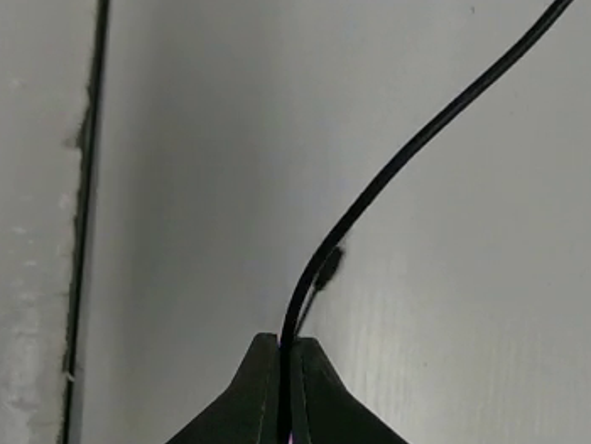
Depth reading at the surface at (507, 249)? Report lengths in cm. Tell me briefly.
29 cm, roughly.
What's the depth to the surface at (443, 323)? Report lengths in cm. Tell me briefly.
29 cm from the camera.
Roughly how far is the surface at (443, 323) from the surface at (578, 100) in the actual scene? Report lengths in cm. Tell me briefly.
It comes to 12 cm.
What distance separates the surface at (262, 21) from the camera? Report lengths in cm. Tell me briefly.
30 cm or so.
Could you estimate how far the surface at (580, 147) is from the camera? Report lengths in cm. Tell me briefly.
It's 30 cm away.
Give me the range from the camera to the surface at (321, 63). Report lengths in cm. Tell me briefly.
I'd say 30 cm.
How far off is the surface at (578, 100) from whoever took this picture? Report lengths in cm. Tell me briefly.
30 cm.
